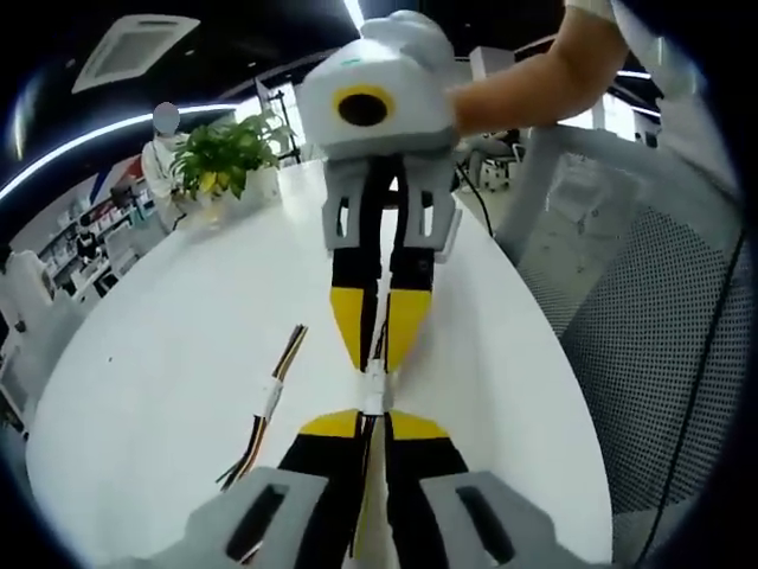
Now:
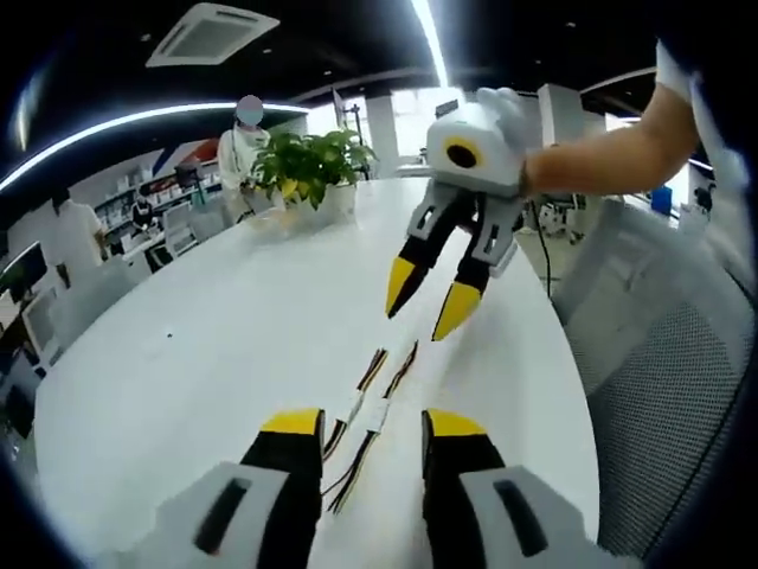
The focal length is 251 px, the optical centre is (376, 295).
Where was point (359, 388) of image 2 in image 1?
[275, 375]
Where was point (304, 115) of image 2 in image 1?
[232, 111]
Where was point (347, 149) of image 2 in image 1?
[264, 132]
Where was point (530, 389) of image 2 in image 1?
[483, 343]
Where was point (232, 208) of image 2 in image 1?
[166, 216]
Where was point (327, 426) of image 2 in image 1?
[249, 424]
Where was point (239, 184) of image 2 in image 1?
[170, 191]
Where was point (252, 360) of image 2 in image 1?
[179, 365]
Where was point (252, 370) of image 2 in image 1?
[180, 376]
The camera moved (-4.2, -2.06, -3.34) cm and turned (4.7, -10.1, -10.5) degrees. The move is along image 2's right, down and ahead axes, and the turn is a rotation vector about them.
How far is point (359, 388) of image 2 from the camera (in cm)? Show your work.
Same point in image 1: (275, 375)
Lens distortion: too large to triangulate
Depth ≈ 22.2 cm
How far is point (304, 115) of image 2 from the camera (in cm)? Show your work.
Same point in image 1: (232, 111)
Lens distortion: too large to triangulate
Depth ≈ 487.0 cm
